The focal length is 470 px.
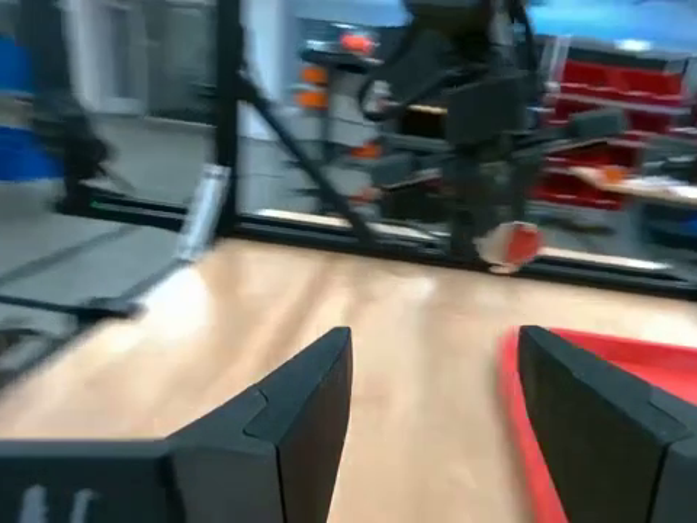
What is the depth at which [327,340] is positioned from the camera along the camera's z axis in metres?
0.096

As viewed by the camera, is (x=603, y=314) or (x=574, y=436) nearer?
(x=574, y=436)

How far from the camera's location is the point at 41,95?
2.148 ft

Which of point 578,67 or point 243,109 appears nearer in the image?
point 243,109

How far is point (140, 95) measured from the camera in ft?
15.648

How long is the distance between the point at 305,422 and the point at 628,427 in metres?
0.045

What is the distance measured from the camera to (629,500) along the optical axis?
6.1 cm

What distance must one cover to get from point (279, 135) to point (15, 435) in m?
0.461

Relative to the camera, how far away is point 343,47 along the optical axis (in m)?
2.273

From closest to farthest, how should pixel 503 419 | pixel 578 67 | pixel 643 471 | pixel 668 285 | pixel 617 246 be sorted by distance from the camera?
pixel 643 471
pixel 503 419
pixel 668 285
pixel 617 246
pixel 578 67

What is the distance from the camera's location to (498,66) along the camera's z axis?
0.323 metres

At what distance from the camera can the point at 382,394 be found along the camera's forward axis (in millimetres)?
384

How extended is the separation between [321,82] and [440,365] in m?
2.161

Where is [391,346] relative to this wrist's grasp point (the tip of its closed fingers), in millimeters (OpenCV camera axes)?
(23, 64, 347)

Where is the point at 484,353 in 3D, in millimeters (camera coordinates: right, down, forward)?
(135, 91, 455)

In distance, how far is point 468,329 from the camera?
502 millimetres

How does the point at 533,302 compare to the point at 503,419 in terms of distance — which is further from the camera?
the point at 533,302

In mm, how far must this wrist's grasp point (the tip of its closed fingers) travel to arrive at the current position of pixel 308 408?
46

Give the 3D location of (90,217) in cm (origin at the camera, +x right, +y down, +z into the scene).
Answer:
(-39.2, -6.8, 74.9)

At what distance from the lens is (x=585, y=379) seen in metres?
0.073

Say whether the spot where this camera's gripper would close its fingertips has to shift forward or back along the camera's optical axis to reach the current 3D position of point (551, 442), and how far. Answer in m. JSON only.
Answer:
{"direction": "back", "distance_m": 0.023}

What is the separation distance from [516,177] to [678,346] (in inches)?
11.74

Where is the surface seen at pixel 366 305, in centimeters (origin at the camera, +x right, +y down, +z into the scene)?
(2.2, 5.1, 53.7)

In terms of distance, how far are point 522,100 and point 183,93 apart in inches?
199.68

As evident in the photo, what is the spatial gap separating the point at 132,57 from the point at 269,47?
1457 millimetres

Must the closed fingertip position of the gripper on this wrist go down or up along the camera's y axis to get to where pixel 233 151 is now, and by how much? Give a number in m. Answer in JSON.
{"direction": "up", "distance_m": 0.173}

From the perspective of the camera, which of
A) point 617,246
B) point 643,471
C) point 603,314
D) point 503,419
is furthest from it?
point 617,246
